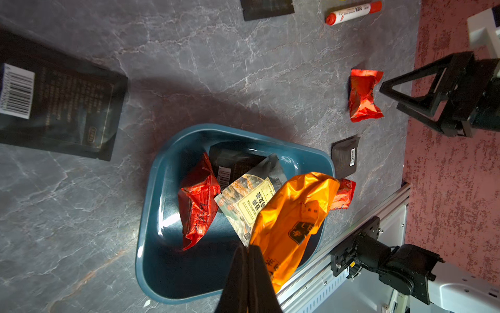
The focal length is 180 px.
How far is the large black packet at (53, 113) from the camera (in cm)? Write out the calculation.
Physical size ≈ 8.0 cm
Edge pixels: (48, 150), (64, 52)
Size in the image = √((64 - 48)² + (150 - 52)²) = 99 px
Distance = focal length × physical size / size in the image = 180 × 8.0 / 99 = 14.5 cm
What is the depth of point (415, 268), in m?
0.33
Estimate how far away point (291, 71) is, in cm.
27.0
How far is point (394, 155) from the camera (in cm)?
49.6
